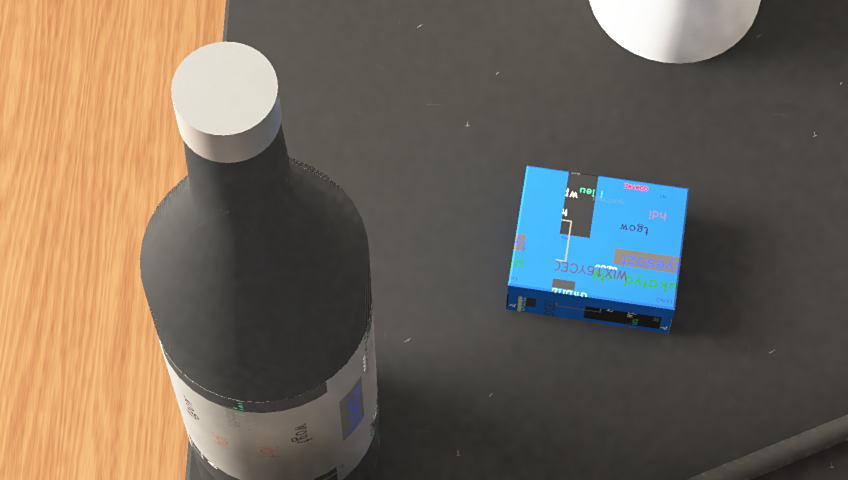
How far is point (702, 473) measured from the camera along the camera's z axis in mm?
848

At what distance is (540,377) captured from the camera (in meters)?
0.87

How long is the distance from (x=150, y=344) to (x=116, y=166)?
186mm

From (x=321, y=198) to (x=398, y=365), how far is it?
8.70 inches

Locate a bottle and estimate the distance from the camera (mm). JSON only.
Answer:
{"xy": [260, 288], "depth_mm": 655}

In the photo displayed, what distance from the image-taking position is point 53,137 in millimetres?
1990

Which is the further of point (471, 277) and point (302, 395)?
point (471, 277)

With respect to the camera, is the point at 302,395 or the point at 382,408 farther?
the point at 382,408

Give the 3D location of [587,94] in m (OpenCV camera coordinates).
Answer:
(0.073, -0.065, 0.930)

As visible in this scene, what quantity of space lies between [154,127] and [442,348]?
1.16 meters

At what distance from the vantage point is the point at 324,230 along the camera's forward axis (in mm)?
664

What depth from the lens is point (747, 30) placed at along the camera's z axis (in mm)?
943

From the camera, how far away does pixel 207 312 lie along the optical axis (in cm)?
66.5

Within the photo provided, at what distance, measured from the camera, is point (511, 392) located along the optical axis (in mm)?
871

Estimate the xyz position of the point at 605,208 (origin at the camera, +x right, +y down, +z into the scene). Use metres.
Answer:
(0.076, -0.013, 0.877)

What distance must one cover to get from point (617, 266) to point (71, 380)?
1.10m

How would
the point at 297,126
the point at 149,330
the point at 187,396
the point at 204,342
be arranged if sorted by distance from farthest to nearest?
the point at 149,330 → the point at 297,126 → the point at 187,396 → the point at 204,342

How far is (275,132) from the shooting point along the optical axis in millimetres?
599
